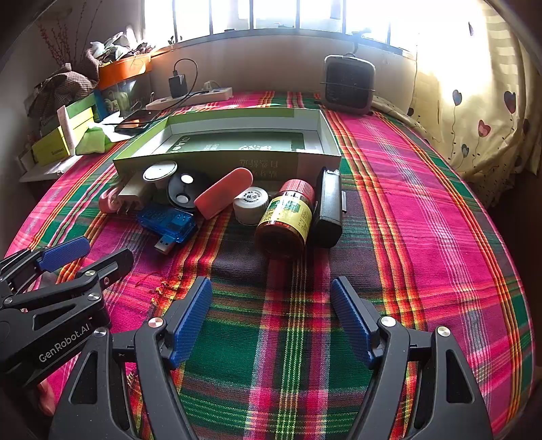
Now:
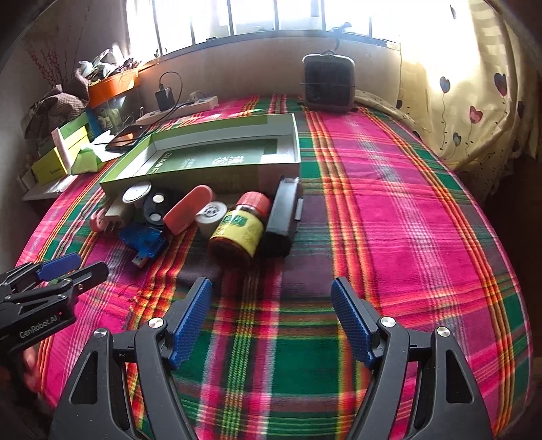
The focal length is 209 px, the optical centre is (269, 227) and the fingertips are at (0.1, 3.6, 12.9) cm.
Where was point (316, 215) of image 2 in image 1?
[353, 209]
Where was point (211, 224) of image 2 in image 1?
[252, 210]
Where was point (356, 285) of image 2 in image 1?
[397, 278]
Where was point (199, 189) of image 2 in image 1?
[239, 171]
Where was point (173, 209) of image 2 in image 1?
[208, 190]
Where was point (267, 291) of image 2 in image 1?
[317, 282]
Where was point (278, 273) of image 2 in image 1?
[326, 264]
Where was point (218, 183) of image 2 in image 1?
[252, 169]
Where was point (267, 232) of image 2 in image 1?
[320, 220]
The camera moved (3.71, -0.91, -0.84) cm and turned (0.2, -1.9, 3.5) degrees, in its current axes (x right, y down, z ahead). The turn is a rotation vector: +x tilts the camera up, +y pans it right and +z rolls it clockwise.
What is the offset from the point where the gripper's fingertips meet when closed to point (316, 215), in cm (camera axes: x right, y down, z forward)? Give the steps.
In image 1: (353, 209)
Lens distortion: too large to triangulate
Depth by eye ≈ 17.7 cm
Right of the camera = (x - centre x) * depth / focal length = (316 - 269) * 17.7 / 209 = 4.0 cm
Down from the camera = (y - centre y) * depth / focal length = (215 - 227) * 17.7 / 209 = -1.0 cm
From the fingertips = (right, down, depth) - fingertips = (4.0, -1.0, 17.7) - (0.1, 3.6, 12.9) = (3.9, -4.6, 4.8) cm
Would closing now pinch that exact spot? no
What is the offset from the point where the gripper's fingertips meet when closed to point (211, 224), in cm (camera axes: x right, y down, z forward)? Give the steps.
In image 1: (252, 210)
Lens distortion: small
Without the rotation = (252, 210) rotated by (-0.2, 1.9, -3.5) degrees = (258, 212)
Disparity in x = 258 - 211 = 47 px
Pixels from centre = 258 - 269 = -11 px
Depth = (focal length * move right - pixels from centre * move ahead) / disparity = (209 * 3.71 - (-11) * (-0.84)) / 47 = (775.39 - 9.24) / 47 = 766.15 / 47 = 16.3 cm
Right of the camera = (x - centre x) * depth / focal length = (211 - 269) * 16.3 / 209 = -4.5 cm
Down from the camera = (y - centre y) * depth / focal length = (224 - 227) * 16.3 / 209 = -0.2 cm
From the fingertips = (right, down, depth) - fingertips = (-4.5, -0.2, 16.3) - (0.1, 3.6, 12.9) = (-4.6, -3.8, 3.4) cm
Would closing now pinch that exact spot? no
